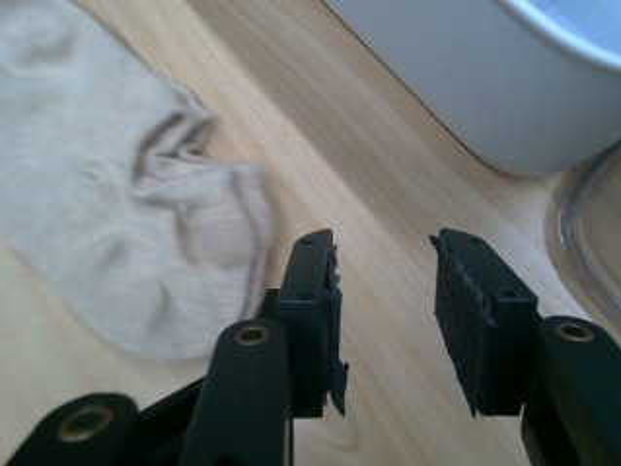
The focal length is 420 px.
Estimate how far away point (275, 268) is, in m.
0.161
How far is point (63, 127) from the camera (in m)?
0.177
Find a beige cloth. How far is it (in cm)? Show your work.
Position in the image: (73, 133)
Edge pixels: (8, 239), (174, 85)
Apparent size = √((174 - 8)² + (239 - 85)²) = 226 px
Physical size ≈ 9.0 cm
Depth = focal length × physical size / apparent size = 420 × 9.0 / 226 = 16.7 cm
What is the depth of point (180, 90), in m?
0.178
